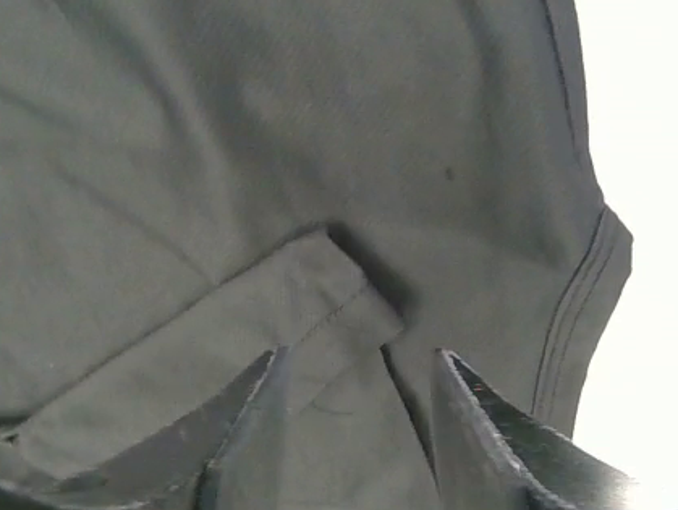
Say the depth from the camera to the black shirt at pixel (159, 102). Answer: Around 0.181 m
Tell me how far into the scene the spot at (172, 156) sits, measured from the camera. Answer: Around 0.188 m
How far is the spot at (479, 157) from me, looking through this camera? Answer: Around 0.173 m
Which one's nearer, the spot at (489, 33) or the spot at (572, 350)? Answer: The spot at (489, 33)
